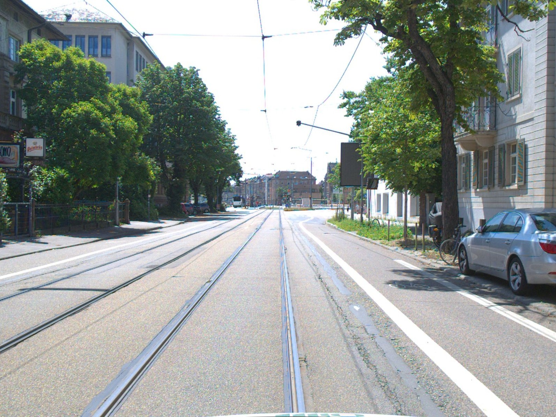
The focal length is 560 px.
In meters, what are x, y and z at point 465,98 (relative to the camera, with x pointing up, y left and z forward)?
(3.03, -5.41, 16.04)

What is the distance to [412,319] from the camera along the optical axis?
25.9 feet

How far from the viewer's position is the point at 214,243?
2250cm

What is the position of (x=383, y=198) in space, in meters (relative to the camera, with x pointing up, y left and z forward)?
(1.04, -11.21, 59.27)

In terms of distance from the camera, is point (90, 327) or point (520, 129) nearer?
point (90, 327)

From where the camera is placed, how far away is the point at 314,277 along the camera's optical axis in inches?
472

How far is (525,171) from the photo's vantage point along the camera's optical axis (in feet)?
67.5

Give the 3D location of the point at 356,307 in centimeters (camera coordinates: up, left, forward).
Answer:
(-142, -118, 844)

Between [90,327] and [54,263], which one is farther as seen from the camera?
[54,263]

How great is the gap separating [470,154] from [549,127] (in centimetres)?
761

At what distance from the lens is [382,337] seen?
21.2ft

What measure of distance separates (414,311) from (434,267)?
6.48 meters

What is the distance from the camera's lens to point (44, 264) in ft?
49.7

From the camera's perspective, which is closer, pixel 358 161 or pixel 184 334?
pixel 184 334

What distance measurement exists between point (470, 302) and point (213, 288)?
4589 mm

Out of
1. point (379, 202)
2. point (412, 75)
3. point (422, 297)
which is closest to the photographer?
point (422, 297)

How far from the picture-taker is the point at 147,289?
10.1 metres

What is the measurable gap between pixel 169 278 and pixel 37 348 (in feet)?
19.1

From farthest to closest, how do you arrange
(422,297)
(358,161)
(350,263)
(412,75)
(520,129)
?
(358,161)
(520,129)
(412,75)
(350,263)
(422,297)

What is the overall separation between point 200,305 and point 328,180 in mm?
39799

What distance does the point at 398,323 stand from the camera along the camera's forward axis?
755 cm

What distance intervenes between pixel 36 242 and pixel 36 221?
2.50 metres

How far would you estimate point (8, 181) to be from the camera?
2428 cm
